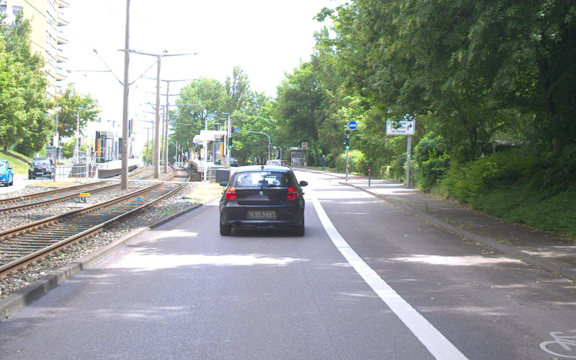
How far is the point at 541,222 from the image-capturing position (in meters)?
22.6

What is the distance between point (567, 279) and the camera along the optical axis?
14405 millimetres

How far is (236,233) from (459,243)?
14.2 feet

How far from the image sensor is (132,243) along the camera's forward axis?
62.8 feet

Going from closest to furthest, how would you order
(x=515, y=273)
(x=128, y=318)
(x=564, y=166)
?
(x=128, y=318) → (x=515, y=273) → (x=564, y=166)

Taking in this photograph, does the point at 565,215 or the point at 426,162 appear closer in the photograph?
the point at 565,215

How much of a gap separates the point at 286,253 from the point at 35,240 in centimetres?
578

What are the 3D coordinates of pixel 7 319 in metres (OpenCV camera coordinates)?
(-2.62, 1.30, 9.99)

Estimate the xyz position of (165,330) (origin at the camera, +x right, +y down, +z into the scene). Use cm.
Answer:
(-109, 134, 958)

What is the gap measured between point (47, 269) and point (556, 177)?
1648cm

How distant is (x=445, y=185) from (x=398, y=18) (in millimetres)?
23989

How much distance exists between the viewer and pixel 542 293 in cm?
1266

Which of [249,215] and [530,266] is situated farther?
[249,215]

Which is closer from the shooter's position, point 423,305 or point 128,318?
point 128,318

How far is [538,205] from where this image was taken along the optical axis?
980 inches

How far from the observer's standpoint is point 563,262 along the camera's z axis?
15.3 meters

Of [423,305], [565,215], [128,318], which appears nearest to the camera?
[128,318]

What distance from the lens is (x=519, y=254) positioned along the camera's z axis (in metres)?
17.6

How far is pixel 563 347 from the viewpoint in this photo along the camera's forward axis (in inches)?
355

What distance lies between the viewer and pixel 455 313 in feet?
35.8

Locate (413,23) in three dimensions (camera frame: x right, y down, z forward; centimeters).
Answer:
(233, -289, 1992)

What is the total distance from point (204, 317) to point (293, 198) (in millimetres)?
9877

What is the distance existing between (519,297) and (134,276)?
195 inches
